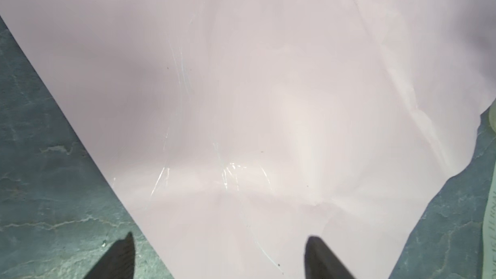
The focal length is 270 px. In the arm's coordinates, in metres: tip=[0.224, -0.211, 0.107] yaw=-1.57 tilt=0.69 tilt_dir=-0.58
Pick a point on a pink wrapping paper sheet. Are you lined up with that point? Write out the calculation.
Pink wrapping paper sheet: pixel (252, 17)
Spot straight below the gripper: (150, 197)
Error right in the image ~ 0.077 m
Error up in the image ~ 0.124 m
Image right, in the arm's axes = (cos(yaw), sin(yaw)) = (cos(-1.57), sin(-1.57)) = (0.001, -1.000)
Image up, in the arm's axes = (-sin(yaw), cos(yaw)) = (1.000, 0.001)
Move = error right * image right + error up * image up = 0.077 * (0.001, -1.000) + 0.124 * (1.000, 0.001) = (0.124, -0.077) m
Target = tip + move = (0.224, -0.211) + (0.124, -0.077) = (0.348, -0.288) m
Distance to move = sqrt(0.124**2 + (-0.077)**2) = 0.146 m
Lined up (within 0.02 m)? 0.146 >= 0.02, so no
